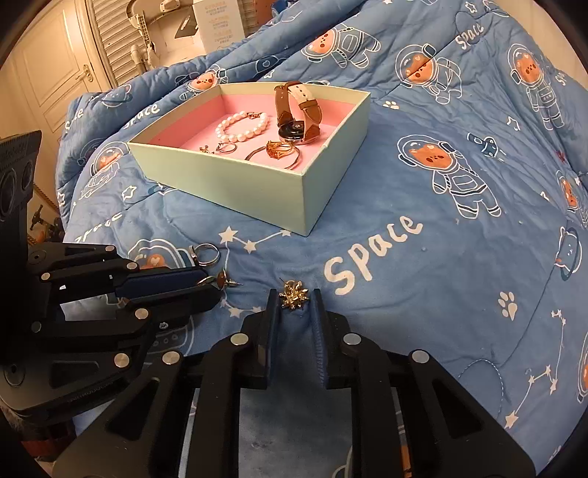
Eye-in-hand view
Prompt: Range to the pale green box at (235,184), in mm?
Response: ~135 mm.

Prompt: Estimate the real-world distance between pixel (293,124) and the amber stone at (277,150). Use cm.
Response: ~5 cm.

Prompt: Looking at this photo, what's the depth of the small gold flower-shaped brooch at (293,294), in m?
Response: ~0.12 m.

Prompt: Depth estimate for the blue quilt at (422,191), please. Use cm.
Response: ~15 cm.

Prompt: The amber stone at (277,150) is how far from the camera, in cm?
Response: ~20 cm.

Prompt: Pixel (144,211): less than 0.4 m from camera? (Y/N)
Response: Y.

